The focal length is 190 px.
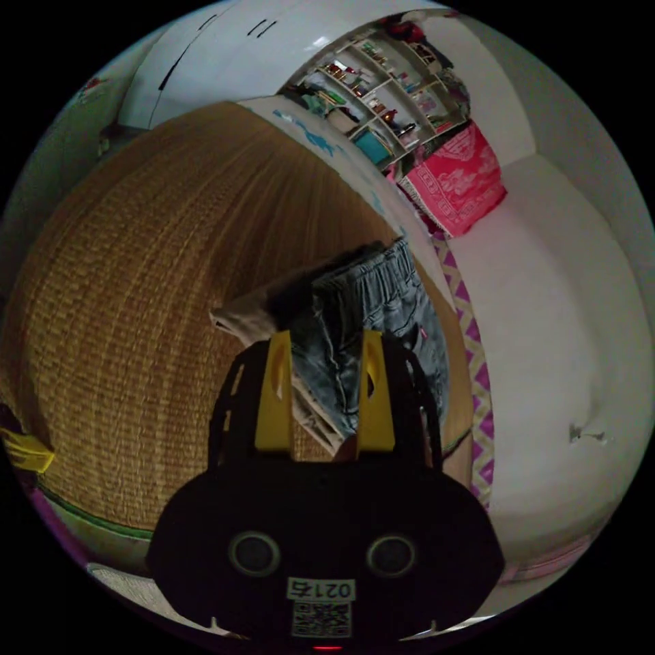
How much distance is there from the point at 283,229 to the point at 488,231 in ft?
7.399

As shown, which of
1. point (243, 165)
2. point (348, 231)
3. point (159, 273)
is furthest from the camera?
point (348, 231)

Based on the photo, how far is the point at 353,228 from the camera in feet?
1.730

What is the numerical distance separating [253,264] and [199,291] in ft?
0.302

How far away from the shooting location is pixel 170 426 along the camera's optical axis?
0.450 feet

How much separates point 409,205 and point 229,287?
206.1 centimetres

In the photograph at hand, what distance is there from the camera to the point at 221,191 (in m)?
0.244

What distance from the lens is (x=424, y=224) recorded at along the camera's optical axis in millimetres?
1769

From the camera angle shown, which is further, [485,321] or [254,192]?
[485,321]

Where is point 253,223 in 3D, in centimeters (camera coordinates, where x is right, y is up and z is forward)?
(-12.6, 17.8, 27.8)

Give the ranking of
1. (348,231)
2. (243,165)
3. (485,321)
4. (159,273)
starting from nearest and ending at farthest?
(159,273), (243,165), (348,231), (485,321)

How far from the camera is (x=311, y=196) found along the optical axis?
425 millimetres

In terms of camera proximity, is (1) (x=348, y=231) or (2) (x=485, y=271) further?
(2) (x=485, y=271)

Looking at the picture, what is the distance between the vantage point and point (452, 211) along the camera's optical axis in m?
1.516

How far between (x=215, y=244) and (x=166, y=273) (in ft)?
0.261

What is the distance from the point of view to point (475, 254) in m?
1.552

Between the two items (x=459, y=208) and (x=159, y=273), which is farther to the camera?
(x=459, y=208)

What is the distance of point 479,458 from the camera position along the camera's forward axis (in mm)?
1108

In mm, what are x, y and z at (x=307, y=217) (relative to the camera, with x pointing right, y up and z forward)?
(-49, 251, 384)

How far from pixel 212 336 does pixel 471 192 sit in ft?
7.722

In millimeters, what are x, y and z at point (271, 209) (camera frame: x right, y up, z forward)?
(-109, 229, 315)

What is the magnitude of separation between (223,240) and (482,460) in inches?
81.01

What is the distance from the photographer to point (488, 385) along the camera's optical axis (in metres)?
1.261
